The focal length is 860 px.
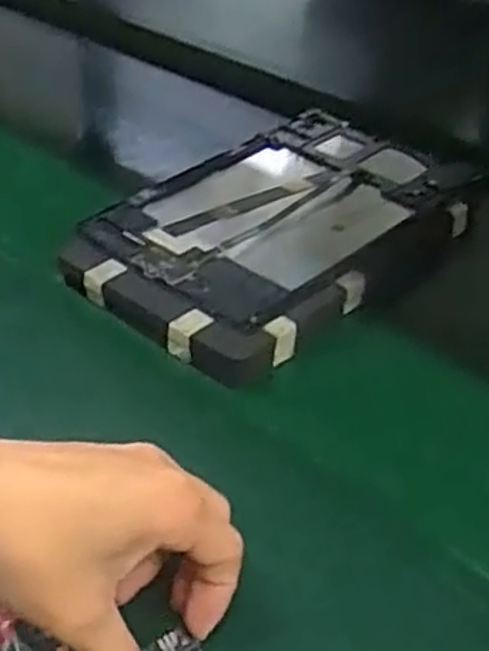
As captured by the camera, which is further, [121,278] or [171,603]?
[121,278]

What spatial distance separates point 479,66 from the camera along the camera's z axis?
1.022 metres

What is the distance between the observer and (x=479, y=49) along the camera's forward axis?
101.5 centimetres

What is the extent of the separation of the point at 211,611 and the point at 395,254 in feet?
0.949

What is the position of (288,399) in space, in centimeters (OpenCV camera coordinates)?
(2.3, 4.0, 46.2)

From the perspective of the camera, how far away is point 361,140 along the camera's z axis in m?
0.647

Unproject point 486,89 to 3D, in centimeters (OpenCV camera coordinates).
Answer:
(26.9, -26.3, 102.7)

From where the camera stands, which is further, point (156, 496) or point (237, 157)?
point (237, 157)

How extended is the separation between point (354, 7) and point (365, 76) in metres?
0.075

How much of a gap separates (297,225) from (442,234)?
3.82 inches

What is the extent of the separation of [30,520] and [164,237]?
0.906ft

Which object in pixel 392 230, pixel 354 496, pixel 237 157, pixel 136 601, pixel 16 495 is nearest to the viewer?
pixel 16 495

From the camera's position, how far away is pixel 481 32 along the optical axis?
1008 mm

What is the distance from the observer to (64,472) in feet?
0.965

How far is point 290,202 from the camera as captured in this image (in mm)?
575

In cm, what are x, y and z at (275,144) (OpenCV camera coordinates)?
(2.1, -12.8, 63.8)

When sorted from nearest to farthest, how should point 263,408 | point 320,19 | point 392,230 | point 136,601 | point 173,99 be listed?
point 136,601 → point 263,408 → point 392,230 → point 173,99 → point 320,19

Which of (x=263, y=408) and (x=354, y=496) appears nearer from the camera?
(x=354, y=496)

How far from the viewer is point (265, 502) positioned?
415mm

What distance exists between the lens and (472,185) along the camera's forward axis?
0.599 m

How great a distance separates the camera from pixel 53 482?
0.291 meters

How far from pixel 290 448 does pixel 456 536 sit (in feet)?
0.303

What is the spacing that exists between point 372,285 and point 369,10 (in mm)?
592
